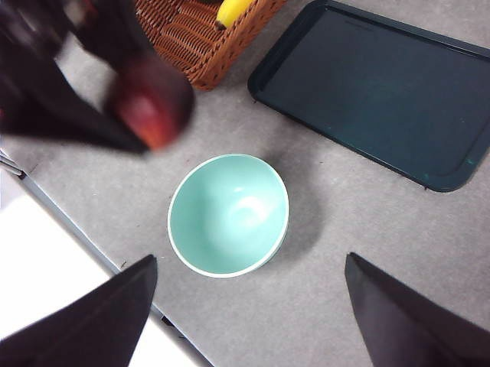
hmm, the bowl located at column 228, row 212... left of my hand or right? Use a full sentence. Compared with the jaws, the bowl located at column 228, row 212 is off to the left.
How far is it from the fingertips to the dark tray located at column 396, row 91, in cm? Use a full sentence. From the fingertips, the distance to the dark tray located at column 396, row 91 comes to 32.2 centimeters.
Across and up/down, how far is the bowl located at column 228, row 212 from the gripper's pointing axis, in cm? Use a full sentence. The sideways and vertical offset from the gripper's axis to the bowl located at column 228, row 212 is 2.5 centimeters to the left and 9.5 centimeters down.
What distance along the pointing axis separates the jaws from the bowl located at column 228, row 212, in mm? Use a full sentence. The approach-axis offset between the TCP and the bowl located at column 228, row 212 is 237 millimeters.
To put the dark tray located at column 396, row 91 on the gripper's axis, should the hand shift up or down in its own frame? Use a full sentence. For pointing at the dark tray located at column 396, row 91, the required vertical shift in gripper coordinates is up.
